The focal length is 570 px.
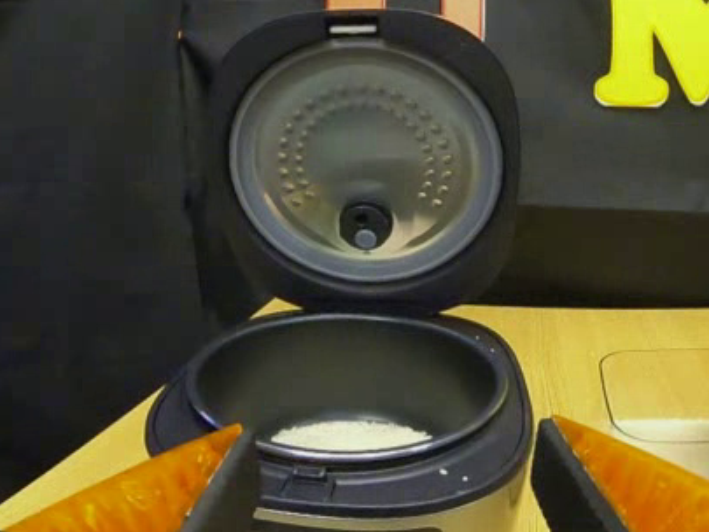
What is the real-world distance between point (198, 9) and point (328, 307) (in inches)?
30.59

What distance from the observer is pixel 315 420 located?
0.389 meters

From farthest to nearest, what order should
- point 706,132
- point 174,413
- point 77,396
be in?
point 77,396 → point 706,132 → point 174,413

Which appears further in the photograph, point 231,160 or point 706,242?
point 706,242

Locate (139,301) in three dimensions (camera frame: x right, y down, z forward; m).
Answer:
(-0.400, 0.084, 0.981)

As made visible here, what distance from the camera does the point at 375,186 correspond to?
37.4 centimetres

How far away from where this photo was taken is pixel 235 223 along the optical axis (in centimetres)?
38.8

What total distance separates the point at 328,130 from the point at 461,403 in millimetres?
219

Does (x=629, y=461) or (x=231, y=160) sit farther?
(x=231, y=160)

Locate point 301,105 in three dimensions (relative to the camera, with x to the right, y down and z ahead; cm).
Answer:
(-3.5, -11.7, 34.6)

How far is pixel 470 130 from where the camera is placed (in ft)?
1.092

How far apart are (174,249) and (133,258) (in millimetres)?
82

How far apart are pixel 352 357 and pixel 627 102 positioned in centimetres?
57.2

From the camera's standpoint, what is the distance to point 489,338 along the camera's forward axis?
364 millimetres

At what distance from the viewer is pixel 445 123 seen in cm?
33.6

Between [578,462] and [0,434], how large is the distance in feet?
3.442

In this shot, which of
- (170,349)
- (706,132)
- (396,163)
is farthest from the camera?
(170,349)

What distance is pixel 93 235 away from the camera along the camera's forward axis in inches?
35.30

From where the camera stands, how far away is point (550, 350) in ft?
2.167

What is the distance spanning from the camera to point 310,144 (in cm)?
36.2

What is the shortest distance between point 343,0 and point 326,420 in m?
0.748

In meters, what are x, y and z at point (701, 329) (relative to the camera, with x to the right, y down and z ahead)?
(0.473, 0.115, 0.658)

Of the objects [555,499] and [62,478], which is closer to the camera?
[555,499]
